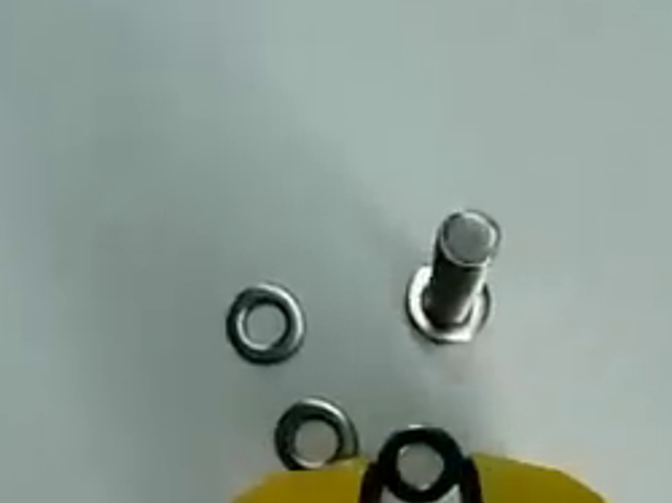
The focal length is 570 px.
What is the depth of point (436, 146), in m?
0.15
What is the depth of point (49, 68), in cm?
16.4
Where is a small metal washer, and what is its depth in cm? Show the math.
Pixel: (264, 294)
Edges: (266, 283), (266, 364)
Apparent size = 364 - 283 = 81 px
Actual size ≈ 2.0 cm
Depth = focal length × actual size / apparent size = 570 × 2.0 / 81 = 14.1 cm
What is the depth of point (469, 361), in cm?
13.2
